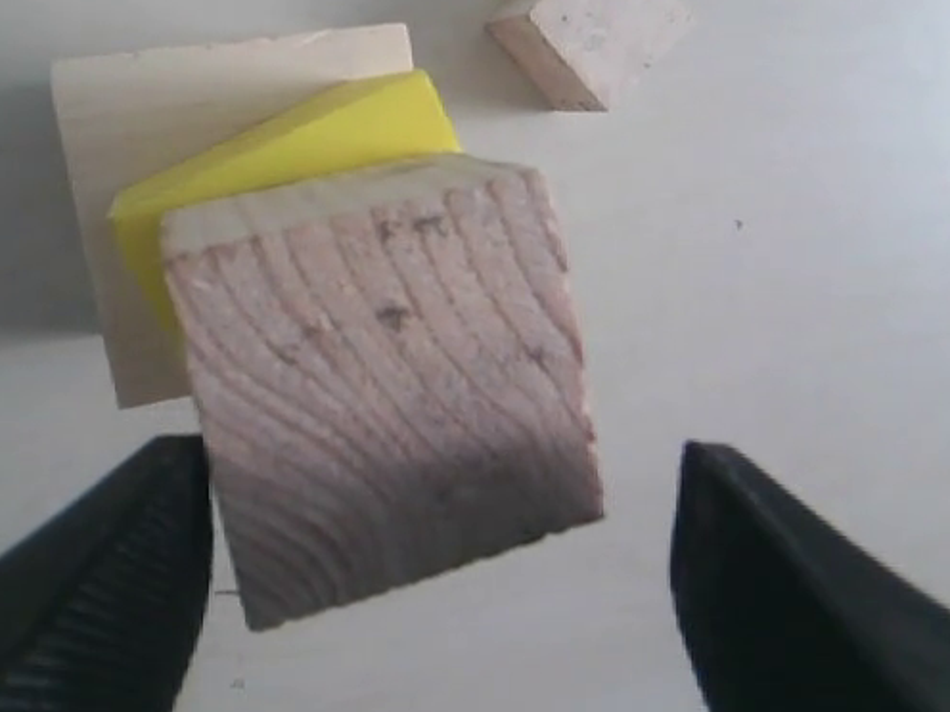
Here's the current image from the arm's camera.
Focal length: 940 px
Q1. Tell me whether the small cube located at <594, 18> sits left of the fingers. (yes/no)
A1. no

Q2. Forward gap along the approach axis between gripper tips and the small cube located at <594, 18>? Round it. Say it as you would aloud.
A2. eighteen centimetres

